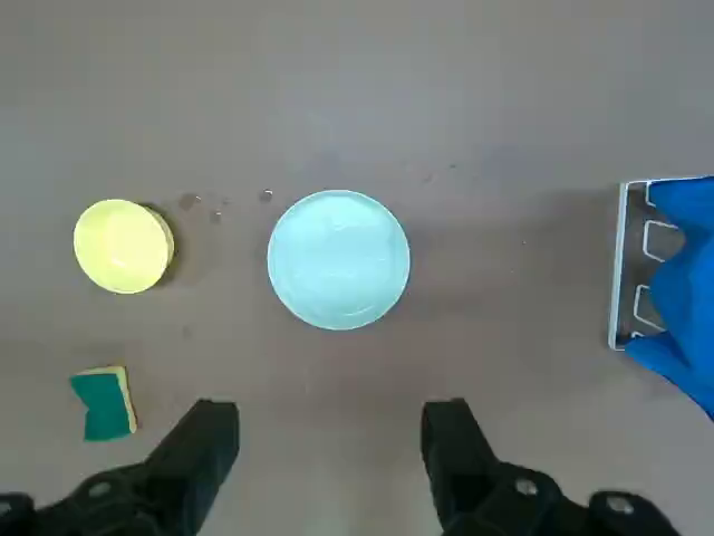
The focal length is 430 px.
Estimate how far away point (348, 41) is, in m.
0.512
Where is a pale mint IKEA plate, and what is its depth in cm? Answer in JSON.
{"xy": [337, 260], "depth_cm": 57.0}
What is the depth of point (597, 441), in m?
0.624
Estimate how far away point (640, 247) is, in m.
0.555
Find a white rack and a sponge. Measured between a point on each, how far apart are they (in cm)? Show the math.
White rack: pixel (625, 269), depth ≈ 56.2 cm
Sponge: pixel (106, 403), depth ≈ 61.7 cm
Offset in the image plane ≈ 73.9 cm
Depth offset = 61.7 − 56.2 = 5.5 cm
Straight-line distance = √(offset in the image plane² + depth offset²) = √(73.9² + 5.5²) = 74.1 cm
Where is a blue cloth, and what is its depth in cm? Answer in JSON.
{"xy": [686, 280], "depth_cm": 42.8}
